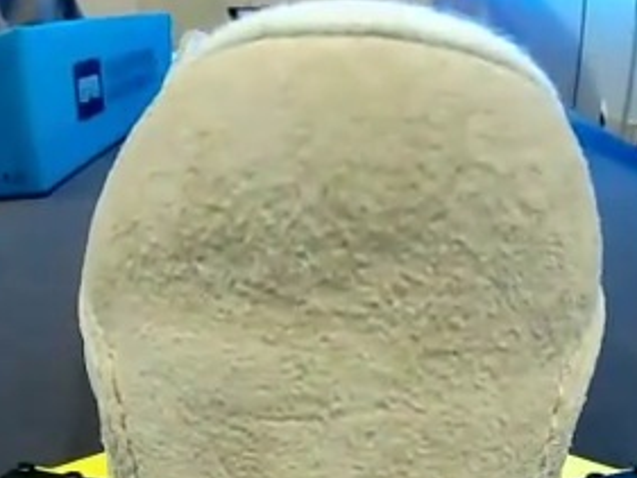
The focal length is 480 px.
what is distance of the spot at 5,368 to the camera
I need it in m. 0.171 m
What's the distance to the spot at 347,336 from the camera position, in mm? 47 mm
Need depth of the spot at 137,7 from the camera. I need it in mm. 2344 mm
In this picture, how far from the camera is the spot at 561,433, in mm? 49 mm
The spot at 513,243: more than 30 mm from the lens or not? yes
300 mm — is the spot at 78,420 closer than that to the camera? yes
